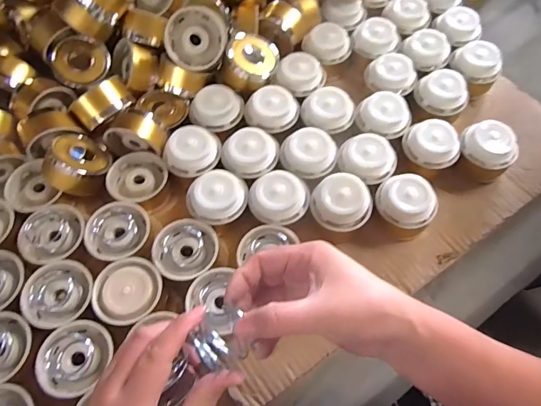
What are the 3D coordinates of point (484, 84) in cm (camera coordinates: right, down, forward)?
(29.0, -15.9, 56.0)

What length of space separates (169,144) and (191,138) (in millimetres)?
26

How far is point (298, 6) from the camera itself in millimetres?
575

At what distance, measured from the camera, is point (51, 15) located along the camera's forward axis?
513 millimetres

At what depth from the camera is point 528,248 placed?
0.465m

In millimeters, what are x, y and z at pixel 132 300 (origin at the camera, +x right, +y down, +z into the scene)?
(-137, 97, 418)

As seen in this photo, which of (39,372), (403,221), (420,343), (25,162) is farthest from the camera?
(25,162)

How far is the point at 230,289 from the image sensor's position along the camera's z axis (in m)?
0.308

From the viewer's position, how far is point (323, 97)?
0.503 metres

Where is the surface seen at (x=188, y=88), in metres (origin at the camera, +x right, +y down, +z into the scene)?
(-0.102, -0.143, 0.537)

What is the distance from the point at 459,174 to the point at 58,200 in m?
0.472

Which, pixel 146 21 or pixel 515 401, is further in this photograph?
pixel 146 21

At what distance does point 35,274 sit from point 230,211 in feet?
0.672

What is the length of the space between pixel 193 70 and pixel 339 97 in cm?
18.0

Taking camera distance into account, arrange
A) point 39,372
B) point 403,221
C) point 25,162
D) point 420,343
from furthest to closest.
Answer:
point 25,162
point 403,221
point 39,372
point 420,343

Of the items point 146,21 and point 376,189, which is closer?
point 376,189

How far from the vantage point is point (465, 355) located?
0.937ft

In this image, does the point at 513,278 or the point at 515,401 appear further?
the point at 513,278

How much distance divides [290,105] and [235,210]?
15.0 cm

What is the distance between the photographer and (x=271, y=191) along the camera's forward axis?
17.72 inches

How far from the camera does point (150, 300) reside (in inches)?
16.43

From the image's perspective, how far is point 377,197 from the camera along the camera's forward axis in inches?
18.14

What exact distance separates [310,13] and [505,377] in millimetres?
492
